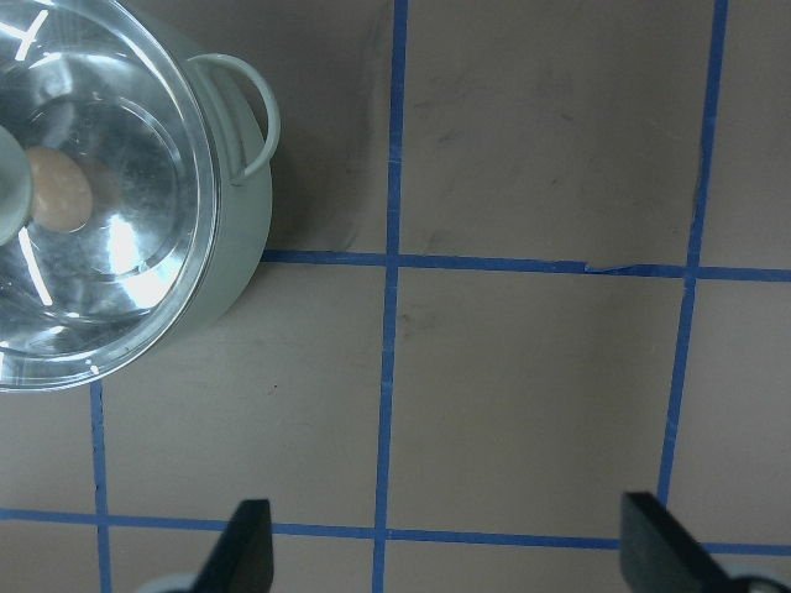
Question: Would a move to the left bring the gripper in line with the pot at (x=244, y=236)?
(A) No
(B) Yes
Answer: B

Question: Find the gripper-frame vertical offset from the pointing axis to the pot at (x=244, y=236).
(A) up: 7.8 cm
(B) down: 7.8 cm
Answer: A

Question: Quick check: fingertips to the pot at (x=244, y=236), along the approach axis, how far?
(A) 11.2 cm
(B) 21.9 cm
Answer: B

